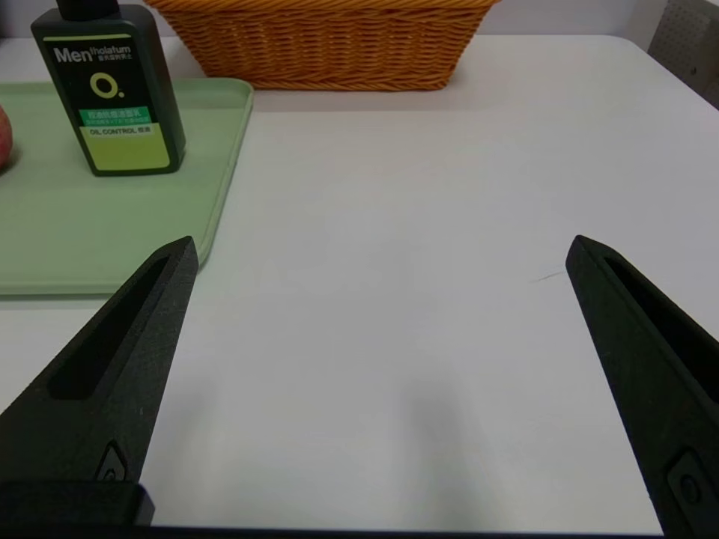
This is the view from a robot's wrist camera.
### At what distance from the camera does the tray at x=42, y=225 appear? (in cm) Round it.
About 29 centimetres.

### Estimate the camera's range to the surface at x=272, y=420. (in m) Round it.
Roughly 0.20 metres.

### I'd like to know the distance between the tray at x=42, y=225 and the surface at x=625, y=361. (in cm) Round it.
The distance is about 32 centimetres.

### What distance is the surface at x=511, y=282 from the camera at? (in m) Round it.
The depth is 0.27 metres.

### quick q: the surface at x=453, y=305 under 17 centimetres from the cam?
Nope.

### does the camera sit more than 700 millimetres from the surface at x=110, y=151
Nope.

